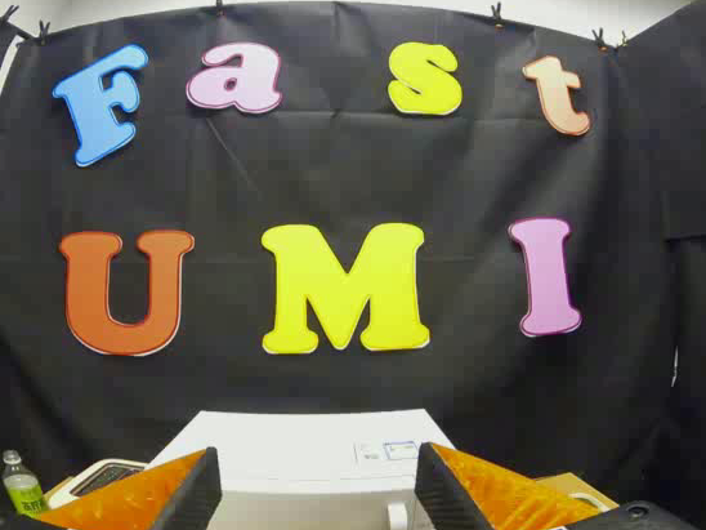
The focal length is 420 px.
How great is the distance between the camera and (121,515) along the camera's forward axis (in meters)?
0.080

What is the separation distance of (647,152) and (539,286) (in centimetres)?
51.2

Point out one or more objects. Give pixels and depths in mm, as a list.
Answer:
- green bottle [22,486]: 366 mm
- white microwave oven [304,515]: 361 mm

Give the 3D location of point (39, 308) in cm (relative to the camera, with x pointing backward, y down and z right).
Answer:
(-67.5, 10.2, -65.3)

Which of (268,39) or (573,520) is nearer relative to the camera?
(573,520)

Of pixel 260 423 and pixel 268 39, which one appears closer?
pixel 260 423

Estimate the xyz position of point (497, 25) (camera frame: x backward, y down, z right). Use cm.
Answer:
(-90.1, -74.2, 40.9)

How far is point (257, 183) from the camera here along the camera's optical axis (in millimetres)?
803

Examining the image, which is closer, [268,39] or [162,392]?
[162,392]

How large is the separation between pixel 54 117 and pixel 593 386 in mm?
1430

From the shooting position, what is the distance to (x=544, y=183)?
0.853 meters

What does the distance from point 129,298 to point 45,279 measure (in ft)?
0.671

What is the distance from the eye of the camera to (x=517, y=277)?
2.694 feet

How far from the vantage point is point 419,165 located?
0.842 meters

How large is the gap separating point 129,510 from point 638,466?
3.720ft

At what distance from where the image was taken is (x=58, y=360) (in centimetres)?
67.4

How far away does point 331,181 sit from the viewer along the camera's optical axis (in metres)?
0.821

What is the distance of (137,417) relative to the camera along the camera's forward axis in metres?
0.706
